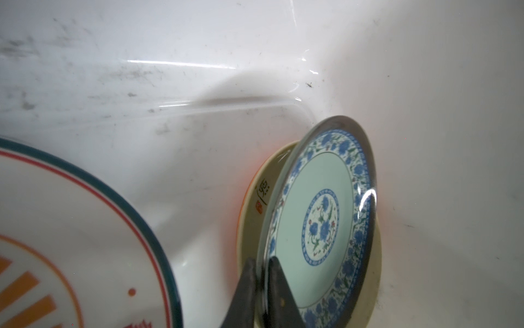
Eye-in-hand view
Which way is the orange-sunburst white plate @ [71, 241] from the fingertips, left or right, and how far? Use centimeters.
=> left: 8.3 cm
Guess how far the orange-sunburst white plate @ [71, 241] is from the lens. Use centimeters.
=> 8.2 cm
